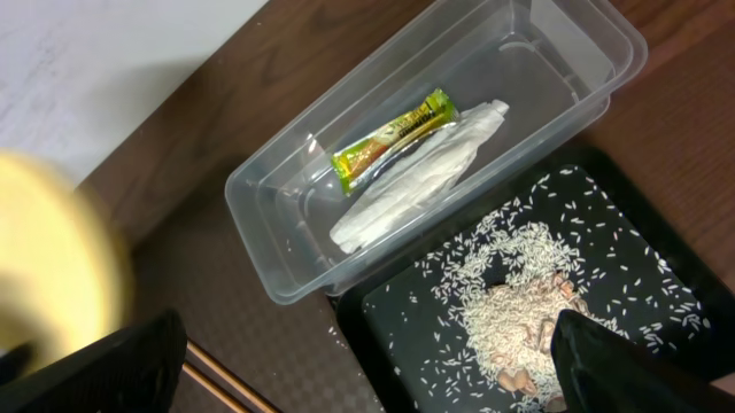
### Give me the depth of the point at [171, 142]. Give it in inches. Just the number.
20.1

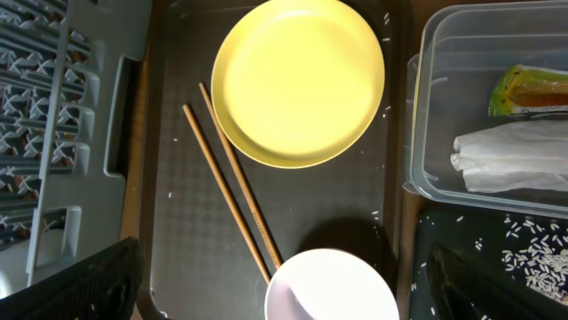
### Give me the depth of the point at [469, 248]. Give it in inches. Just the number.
10.6

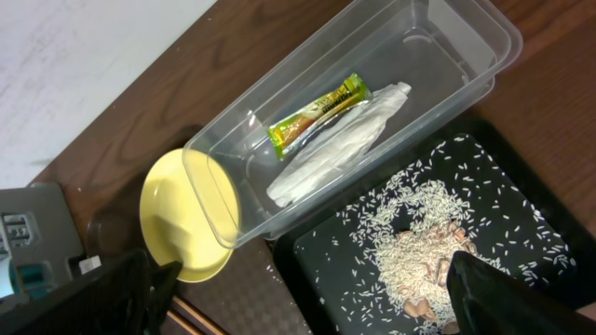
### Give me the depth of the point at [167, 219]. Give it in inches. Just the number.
18.2

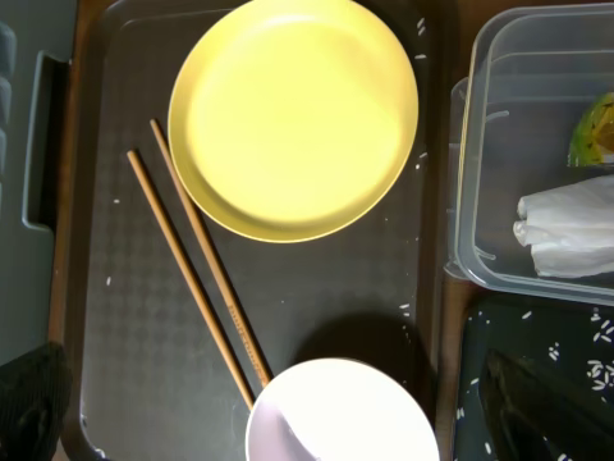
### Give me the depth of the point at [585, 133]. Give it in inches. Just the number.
10.7

